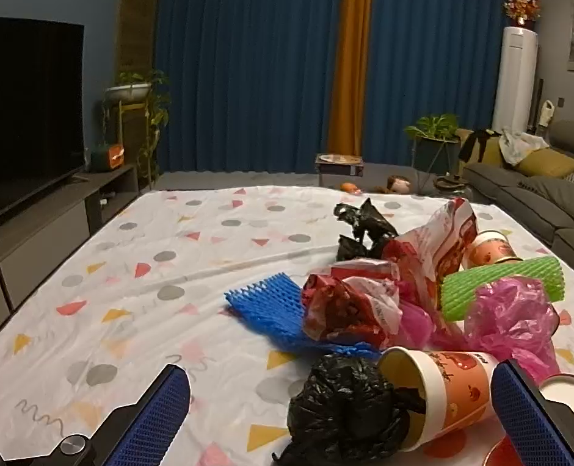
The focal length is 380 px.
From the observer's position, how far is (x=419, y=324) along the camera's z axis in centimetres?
30.3

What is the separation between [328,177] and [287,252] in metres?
1.465

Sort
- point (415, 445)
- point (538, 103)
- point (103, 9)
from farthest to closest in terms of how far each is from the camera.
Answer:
1. point (538, 103)
2. point (103, 9)
3. point (415, 445)

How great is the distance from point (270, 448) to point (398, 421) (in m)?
0.092

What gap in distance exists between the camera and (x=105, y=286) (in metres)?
0.417

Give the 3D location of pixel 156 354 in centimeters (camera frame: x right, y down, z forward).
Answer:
(-12.3, 10.7, 31.3)

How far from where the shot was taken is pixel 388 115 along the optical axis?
3262mm

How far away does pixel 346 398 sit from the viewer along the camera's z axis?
198mm

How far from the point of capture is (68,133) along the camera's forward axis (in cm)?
171.8

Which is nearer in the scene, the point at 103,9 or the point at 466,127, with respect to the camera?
the point at 103,9

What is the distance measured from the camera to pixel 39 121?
1452mm

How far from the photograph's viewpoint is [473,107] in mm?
3163

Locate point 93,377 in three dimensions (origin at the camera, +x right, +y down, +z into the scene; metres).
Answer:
(-0.174, 0.120, 0.276)

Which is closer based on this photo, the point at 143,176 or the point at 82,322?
the point at 82,322

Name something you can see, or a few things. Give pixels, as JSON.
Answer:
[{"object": "fine mesh texture", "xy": [144, 447]}]

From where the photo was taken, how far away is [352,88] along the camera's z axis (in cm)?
318.3

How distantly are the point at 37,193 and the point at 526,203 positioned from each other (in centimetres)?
264.5

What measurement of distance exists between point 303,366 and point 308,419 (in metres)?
0.108
